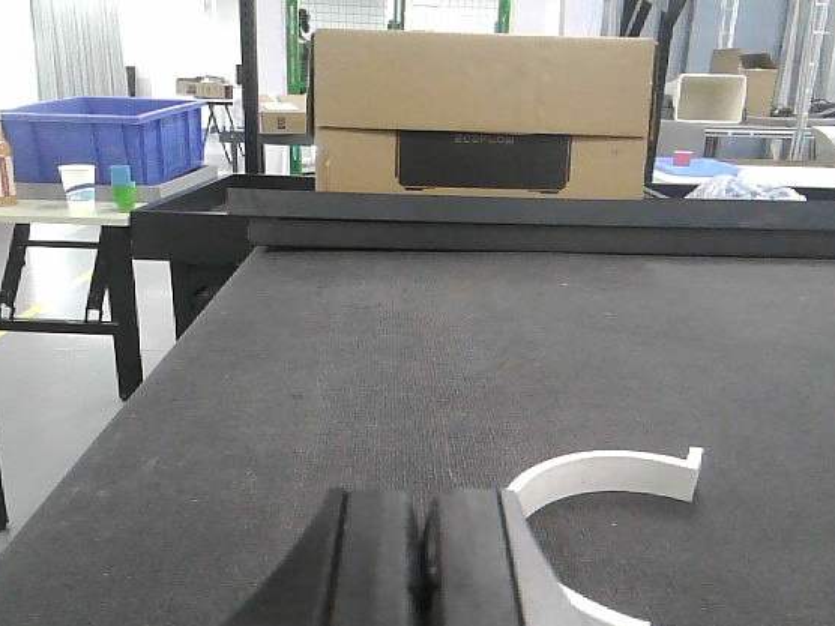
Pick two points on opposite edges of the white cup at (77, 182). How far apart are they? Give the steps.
Actual size ≈ 8.9 cm
Edges: (77, 164), (77, 210)
Size in the image = 210 - 164 = 46 px
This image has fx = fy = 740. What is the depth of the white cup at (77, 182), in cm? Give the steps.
Depth = focal length · actual size / size in the image = 740 · 8.9 / 46 = 143.2 cm
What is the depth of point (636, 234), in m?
1.020
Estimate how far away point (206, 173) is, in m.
1.873
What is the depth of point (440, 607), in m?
0.084
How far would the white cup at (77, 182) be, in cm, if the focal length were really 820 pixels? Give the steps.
Depth = focal length · actual size / size in the image = 820 · 8.9 / 46 = 158.7 cm
